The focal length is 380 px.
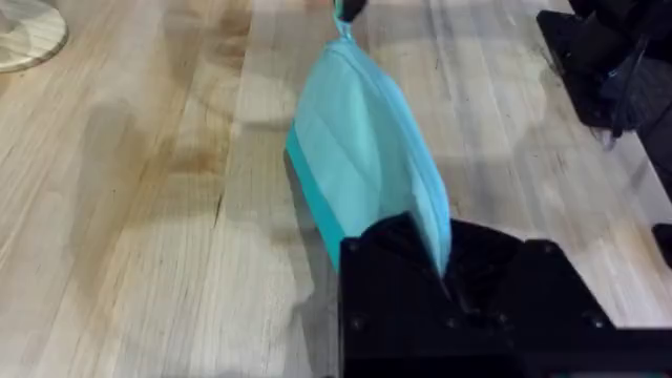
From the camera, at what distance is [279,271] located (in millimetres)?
295

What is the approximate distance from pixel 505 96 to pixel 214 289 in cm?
37.7

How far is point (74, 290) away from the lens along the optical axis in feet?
0.871

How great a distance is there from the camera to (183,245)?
294 mm

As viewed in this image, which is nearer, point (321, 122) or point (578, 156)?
point (321, 122)

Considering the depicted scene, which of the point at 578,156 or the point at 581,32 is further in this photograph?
the point at 581,32

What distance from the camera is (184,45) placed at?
402 mm

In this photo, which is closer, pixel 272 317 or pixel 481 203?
pixel 272 317

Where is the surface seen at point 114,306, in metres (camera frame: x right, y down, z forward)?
(-0.151, 0.078, 0.265)

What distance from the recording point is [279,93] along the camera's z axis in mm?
389

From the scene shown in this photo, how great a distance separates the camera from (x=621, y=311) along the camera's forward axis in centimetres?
32.4

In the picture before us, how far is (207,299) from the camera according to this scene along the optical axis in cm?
27.6

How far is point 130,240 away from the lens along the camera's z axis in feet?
0.949

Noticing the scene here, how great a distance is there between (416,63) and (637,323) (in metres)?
0.330

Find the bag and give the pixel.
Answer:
[368,158]

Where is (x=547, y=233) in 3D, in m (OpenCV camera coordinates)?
(0.198, 0.038, 0.353)

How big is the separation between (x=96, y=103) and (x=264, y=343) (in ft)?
0.864

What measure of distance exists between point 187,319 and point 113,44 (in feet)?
0.962
